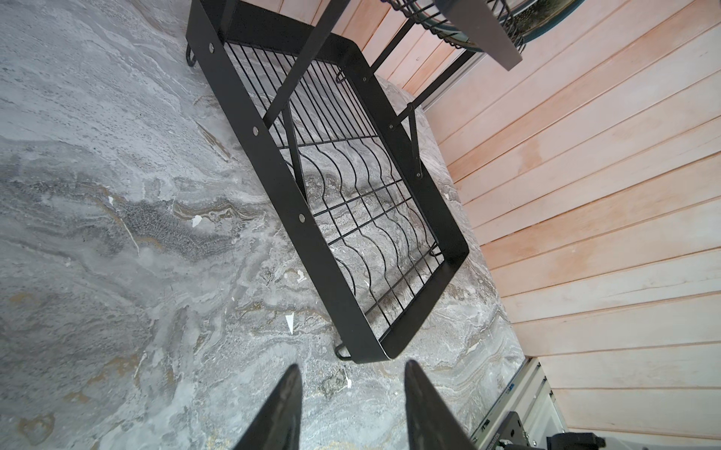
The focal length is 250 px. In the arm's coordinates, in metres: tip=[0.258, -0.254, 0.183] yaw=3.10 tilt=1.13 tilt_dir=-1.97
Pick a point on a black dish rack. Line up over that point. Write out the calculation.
Black dish rack: pixel (379, 241)
Spot straight below the gripper: (225, 390)
Gap right in the picture ≈ 0.180 m
Gap up in the picture ≈ 0.190 m
Picture right, in the arm's axes = (cos(yaw), sin(yaw)) = (cos(3.10), sin(3.10)) = (-0.999, 0.042)
Picture up, in the arm's axes = (-sin(yaw), cos(yaw)) = (-0.042, -0.999)
Move = gap right * picture right + gap up * picture up = 0.180 * (-0.999, 0.042) + 0.190 * (-0.042, -0.999) = (-0.188, -0.182) m
Goal = tip + move = (0.258, -0.254) + (-0.188, -0.182) = (0.070, -0.436) m
Length of the move = sqrt((-0.188)^2 + (-0.182)^2) = 0.262 m
Lined up before the move (within 0.02 m)? 0.262 >= 0.02, so no
